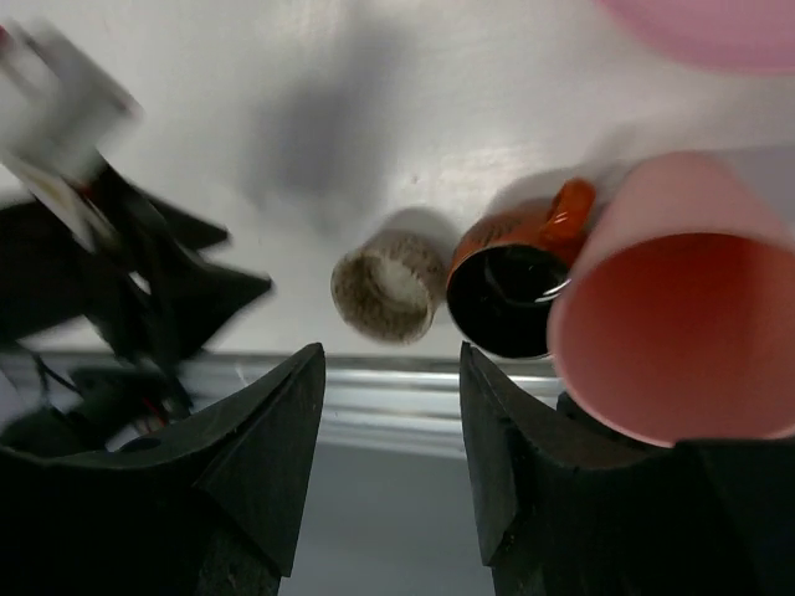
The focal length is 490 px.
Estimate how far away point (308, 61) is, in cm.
29.5
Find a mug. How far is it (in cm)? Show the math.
Pixel: (388, 284)
Edges: (363, 334), (414, 233)
Apparent span = √((414 − 363)² + (334 − 233)²) = 113 px
Physical span ≈ 7.7 cm
Depth = focal length × physical span / apparent span = 490 × 7.7 / 113 = 33.4 cm
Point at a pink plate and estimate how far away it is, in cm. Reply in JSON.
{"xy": [747, 36], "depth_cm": 20.0}
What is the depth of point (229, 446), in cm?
7.4
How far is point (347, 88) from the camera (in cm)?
29.4
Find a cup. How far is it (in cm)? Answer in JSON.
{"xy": [672, 322], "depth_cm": 21.9}
